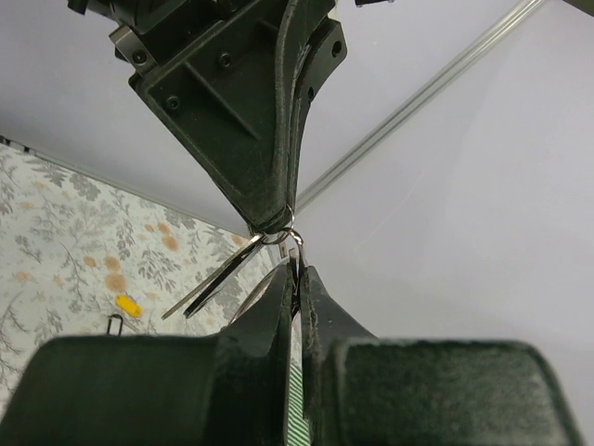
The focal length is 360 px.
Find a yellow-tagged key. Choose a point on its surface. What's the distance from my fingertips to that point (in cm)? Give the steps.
Where the fingertips would meet: at (298, 272), depth ≈ 14.9 cm
Yellow-tagged key: at (124, 301), depth ≈ 60.5 cm
Ahead = object depth - fingertip depth = 60.5 - 14.9 = 45.6 cm
Right of the fingertips ≈ -29.3 cm
Down from the fingertips ≈ 10.6 cm
Straight-line distance = sqrt(ahead^2 + right^2 + down^2) = sqrt(45.6^2 + (-29.3)^2 + 10.6^2) = 55.2 cm
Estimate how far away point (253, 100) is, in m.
0.151
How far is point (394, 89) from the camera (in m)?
0.900
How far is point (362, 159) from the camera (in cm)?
100.3
